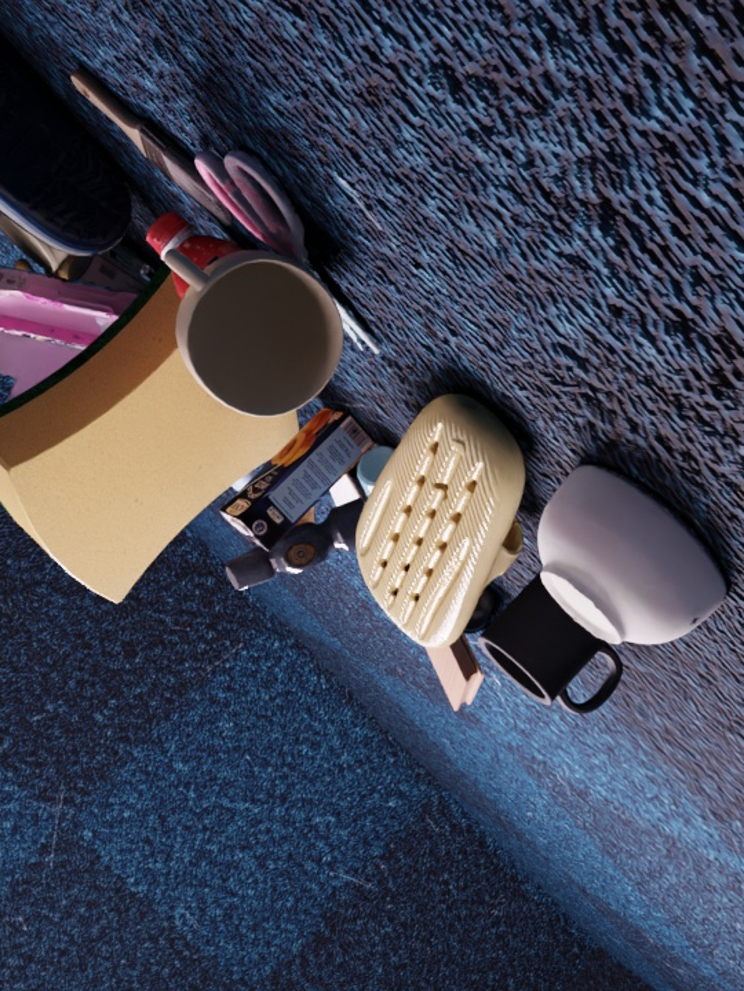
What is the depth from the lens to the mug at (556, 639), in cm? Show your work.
Edges: (504, 608), (603, 703)
Real span across the line of sight ≈ 10.1 cm
Span in the image = √((603 - 504)² + (703 - 608)²) = 137 px
Focal length ≈ 1260 px
Depth = focal length · real span / span in the image = 1260 · 10.1 / 137 = 92.9 cm
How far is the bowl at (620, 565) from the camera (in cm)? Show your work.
Edges: (550, 497), (693, 629)
Real span across the line of sight ≈ 11.1 cm
Span in the image = √((693 - 550)² + (629 - 497)²) = 195 px
Depth = focal length · real span / span in the image = 1260 · 11.1 / 195 = 71.7 cm
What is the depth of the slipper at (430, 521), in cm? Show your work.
Edges: (509, 431), (382, 611)
Real span across the line of sight ≈ 15.3 cm
Span in the image = √((509 - 382)² + (611 - 431)²) = 220 px
Depth = focal length · real span / span in the image = 1260 · 15.3 / 220 = 87.6 cm
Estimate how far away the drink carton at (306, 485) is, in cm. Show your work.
Edges: (238, 532), (355, 418)
Real span across the line of sight ≈ 13.7 cm
Span in the image = √((355 - 238)² + (532 - 418)²) = 163 px
Depth = focal length · real span / span in the image = 1260 · 13.7 / 163 = 105.9 cm
